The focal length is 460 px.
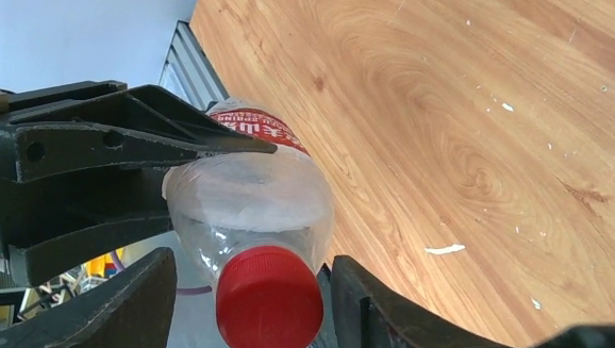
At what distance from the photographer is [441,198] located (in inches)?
13.53

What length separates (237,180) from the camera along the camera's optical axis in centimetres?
18.5

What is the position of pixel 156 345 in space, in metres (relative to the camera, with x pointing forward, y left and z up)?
(0.121, 0.042, -0.047)

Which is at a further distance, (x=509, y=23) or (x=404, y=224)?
(x=404, y=224)

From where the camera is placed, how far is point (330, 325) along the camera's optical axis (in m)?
0.429

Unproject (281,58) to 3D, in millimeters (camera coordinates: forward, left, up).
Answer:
(516, 30, 128)

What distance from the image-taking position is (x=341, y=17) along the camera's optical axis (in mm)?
443

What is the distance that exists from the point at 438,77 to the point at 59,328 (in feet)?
1.064

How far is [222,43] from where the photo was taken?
632 millimetres

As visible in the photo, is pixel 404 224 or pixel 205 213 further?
pixel 404 224

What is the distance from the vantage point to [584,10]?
27.8cm

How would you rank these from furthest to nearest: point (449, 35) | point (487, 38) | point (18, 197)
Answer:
point (449, 35), point (487, 38), point (18, 197)

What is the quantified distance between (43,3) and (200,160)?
1.934 ft

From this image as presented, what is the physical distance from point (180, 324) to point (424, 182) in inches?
19.94

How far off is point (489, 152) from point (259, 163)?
0.186 m

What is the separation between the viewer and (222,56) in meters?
0.630

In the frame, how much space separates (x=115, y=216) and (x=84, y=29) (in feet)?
1.939

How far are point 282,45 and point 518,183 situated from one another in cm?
31.0

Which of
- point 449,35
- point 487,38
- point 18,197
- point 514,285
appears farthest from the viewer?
point 449,35

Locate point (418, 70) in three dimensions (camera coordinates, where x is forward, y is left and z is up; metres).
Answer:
(0.368, -0.085, 0.079)

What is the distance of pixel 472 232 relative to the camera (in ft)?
1.054

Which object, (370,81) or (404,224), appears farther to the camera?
(370,81)

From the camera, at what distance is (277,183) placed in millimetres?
181
